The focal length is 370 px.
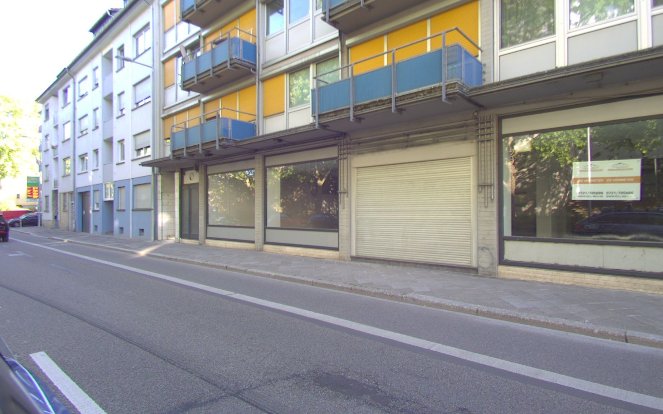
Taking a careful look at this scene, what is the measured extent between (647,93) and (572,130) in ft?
4.03

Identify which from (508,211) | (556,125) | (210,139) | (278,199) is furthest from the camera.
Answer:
(278,199)

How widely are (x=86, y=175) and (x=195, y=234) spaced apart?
53.9 ft

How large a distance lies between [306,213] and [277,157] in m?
7.91

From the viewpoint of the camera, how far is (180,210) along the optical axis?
1717cm

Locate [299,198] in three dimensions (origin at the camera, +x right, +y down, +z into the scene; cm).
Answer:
(-170, -44, 1993)

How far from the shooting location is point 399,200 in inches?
373

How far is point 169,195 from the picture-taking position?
18728mm

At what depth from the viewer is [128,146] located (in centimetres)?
2129

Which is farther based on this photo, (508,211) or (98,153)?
(98,153)

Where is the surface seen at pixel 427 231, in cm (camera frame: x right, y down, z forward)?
(232, 58, 892)

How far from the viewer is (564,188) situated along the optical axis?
1358 cm

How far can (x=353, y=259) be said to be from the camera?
34.1 feet

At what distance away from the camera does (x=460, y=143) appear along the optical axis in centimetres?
839

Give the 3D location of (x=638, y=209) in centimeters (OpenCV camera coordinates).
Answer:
(1417, 12, 1701)

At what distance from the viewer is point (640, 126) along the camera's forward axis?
691 cm

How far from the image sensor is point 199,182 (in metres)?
16.0

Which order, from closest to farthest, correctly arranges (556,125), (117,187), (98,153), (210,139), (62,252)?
(556,125) → (210,139) → (62,252) → (117,187) → (98,153)

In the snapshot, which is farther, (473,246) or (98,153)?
(98,153)

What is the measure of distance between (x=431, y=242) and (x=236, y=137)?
24.5ft

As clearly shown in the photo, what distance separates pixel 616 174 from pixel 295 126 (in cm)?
857

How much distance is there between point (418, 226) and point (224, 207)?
10120 millimetres

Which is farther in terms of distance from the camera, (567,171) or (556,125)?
(567,171)
